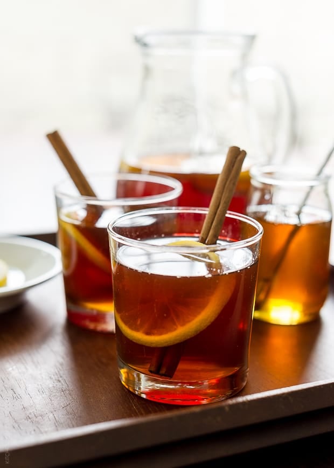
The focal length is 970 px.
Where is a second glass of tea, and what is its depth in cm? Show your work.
Pixel: (183, 304)
Opposite edges: (180, 207), (187, 404)
Size in the image = sqrt((187 - 180)**2 + (404 - 207)**2) = 197 px
Actual size ~ 10.6 cm
Distance from the camera = focal length * actual size / size in the image = 970 * 10.6 / 197 = 52.2 cm
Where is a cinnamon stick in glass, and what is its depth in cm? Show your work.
Pixel: (207, 236)
Opposite edges: (161, 374), (239, 148)
Size in the image = sqrt((239 - 161)**2 + (374 - 148)**2) = 239 px
Actual size ~ 13.4 cm
Distance from the camera = focal length * actual size / size in the image = 970 * 13.4 / 239 = 54.4 cm
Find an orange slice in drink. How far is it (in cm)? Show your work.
Pixel: (178, 309)
Opposite edges: (127, 337), (234, 277)
Size in the image = sqrt((234 - 127)**2 + (337 - 277)**2) = 123 px
Actual size ~ 6.5 cm
Distance from the camera = focal length * actual size / size in the image = 970 * 6.5 / 123 = 51.3 cm
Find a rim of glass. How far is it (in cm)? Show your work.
Pixel: (179, 247)
Opposite edges: (107, 228), (262, 233)
Size in the image = sqrt((262 - 107)**2 + (233 - 228)**2) = 155 px
Actual size ~ 8.4 cm
Distance from the camera = focal length * actual size / size in the image = 970 * 8.4 / 155 = 52.6 cm
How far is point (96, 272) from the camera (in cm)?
61.5
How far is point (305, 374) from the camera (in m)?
0.561
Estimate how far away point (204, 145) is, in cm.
75.0
